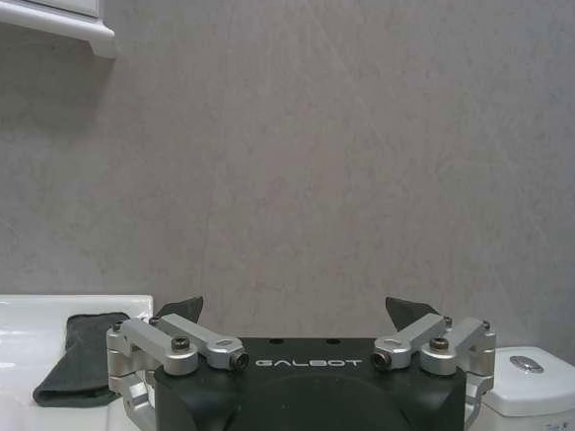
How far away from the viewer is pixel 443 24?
0.73m

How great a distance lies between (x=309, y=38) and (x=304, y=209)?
29.3 centimetres

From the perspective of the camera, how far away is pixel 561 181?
0.94m

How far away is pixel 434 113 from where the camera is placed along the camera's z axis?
30.23 inches

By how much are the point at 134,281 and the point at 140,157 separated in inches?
7.90

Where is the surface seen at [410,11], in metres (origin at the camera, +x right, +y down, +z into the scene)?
(0.226, -0.375, 0.704)

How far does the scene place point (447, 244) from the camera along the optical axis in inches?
33.38

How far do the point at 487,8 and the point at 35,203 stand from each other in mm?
886

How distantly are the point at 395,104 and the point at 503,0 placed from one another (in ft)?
1.06

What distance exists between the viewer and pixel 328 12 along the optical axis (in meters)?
0.65

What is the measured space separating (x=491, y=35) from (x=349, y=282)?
0.58 meters

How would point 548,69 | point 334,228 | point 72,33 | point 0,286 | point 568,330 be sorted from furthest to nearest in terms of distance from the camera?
point 568,330 → point 548,69 → point 334,228 → point 0,286 → point 72,33

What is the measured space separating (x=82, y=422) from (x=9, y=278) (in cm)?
26.1

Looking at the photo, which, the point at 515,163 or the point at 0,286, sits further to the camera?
the point at 515,163

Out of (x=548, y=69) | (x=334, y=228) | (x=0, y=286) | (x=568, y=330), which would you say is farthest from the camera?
(x=568, y=330)

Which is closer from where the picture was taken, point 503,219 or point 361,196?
point 361,196

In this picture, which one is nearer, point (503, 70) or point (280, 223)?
point (280, 223)

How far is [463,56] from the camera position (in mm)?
766

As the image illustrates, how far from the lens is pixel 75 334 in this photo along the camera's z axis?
505 millimetres

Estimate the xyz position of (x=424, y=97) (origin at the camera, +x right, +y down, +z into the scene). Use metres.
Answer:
(0.266, -0.231, 0.751)

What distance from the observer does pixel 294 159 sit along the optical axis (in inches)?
26.69

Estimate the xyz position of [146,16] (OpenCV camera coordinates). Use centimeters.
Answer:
(-20.6, -29.1, 55.0)

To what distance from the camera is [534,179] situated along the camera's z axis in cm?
90.8
